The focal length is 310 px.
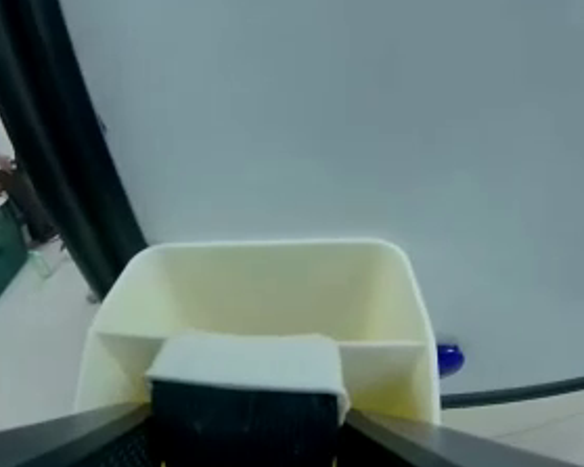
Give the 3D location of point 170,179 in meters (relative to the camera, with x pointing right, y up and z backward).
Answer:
(-0.046, 0.021, -0.114)

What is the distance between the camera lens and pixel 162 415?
0.073 metres

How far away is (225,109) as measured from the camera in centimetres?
10.1

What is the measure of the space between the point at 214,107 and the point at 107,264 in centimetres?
7.9

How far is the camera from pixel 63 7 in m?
0.079

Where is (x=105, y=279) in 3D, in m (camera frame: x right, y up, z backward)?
(-0.081, -0.020, -0.122)

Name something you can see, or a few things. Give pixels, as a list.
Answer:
- cream whiteboard box (382,300)

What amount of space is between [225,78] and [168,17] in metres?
0.027

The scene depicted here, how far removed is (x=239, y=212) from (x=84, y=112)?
2.71 inches

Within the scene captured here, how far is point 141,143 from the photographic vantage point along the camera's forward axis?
4.20 inches

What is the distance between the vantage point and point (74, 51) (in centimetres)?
8.8

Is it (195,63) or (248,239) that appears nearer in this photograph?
(195,63)

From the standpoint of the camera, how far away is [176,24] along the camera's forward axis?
0.087 meters

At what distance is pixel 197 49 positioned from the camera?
0.091 meters

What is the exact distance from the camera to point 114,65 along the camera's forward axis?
0.092 meters

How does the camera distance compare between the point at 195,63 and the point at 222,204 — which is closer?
the point at 195,63

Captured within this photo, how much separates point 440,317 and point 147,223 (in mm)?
136
